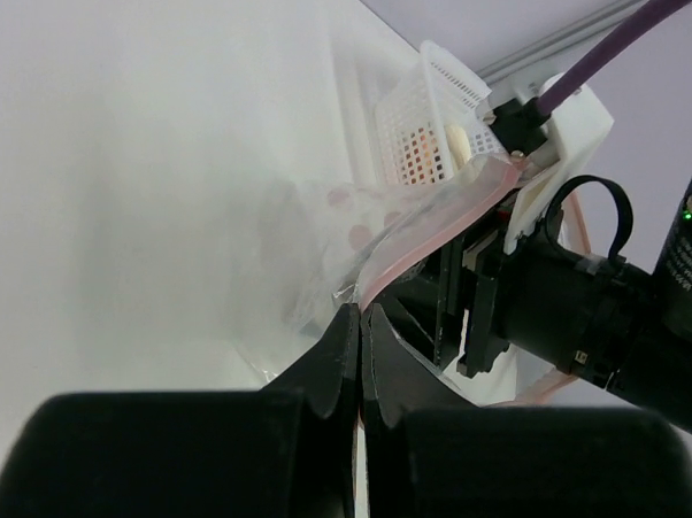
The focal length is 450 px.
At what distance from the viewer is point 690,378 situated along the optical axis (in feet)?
0.569

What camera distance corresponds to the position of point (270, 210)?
40.8 centimetres

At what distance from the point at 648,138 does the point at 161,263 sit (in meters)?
0.773

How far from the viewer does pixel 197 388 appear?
314 mm

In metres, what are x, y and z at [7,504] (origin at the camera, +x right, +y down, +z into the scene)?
(-0.023, 0.016, 0.030)

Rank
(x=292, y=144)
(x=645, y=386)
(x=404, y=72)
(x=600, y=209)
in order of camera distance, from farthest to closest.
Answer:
(x=600, y=209), (x=404, y=72), (x=292, y=144), (x=645, y=386)

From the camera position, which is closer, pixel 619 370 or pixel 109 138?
pixel 619 370

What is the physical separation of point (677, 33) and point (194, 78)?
0.774 metres

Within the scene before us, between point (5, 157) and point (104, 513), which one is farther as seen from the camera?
point (5, 157)

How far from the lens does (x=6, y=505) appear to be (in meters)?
0.030

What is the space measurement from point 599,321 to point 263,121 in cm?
34.2

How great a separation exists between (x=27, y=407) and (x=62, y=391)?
18mm

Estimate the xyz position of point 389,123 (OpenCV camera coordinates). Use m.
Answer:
(0.055, -0.171, 0.566)

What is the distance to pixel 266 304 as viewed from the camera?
379 millimetres

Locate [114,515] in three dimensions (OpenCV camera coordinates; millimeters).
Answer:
(-15, 17, 30)

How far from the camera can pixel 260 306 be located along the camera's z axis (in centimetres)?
37.3

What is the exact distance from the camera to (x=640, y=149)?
2.379ft

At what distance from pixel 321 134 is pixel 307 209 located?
0.101 metres

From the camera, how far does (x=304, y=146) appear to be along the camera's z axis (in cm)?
46.7

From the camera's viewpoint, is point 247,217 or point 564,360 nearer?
point 564,360

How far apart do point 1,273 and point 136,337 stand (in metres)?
0.081

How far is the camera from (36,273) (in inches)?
10.08

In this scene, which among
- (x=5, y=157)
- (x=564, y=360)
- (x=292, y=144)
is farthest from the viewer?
(x=292, y=144)
